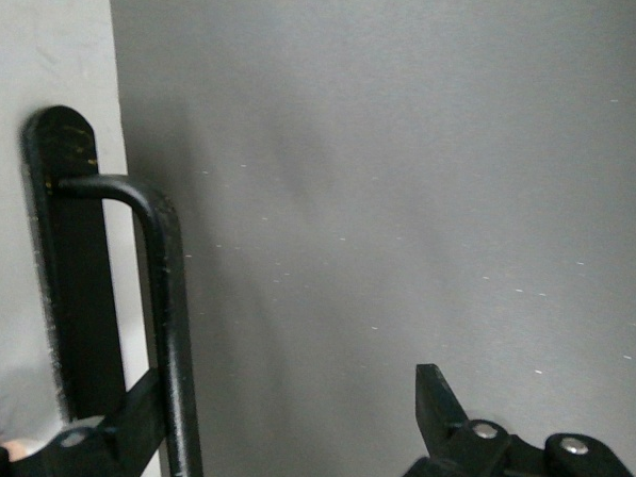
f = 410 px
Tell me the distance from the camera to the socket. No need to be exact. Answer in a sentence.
I don't see the socket anywhere in the frame.
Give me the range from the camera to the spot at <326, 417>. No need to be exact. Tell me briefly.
309 mm, roughly.
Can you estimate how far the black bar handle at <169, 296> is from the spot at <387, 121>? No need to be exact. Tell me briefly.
Around 181 mm.
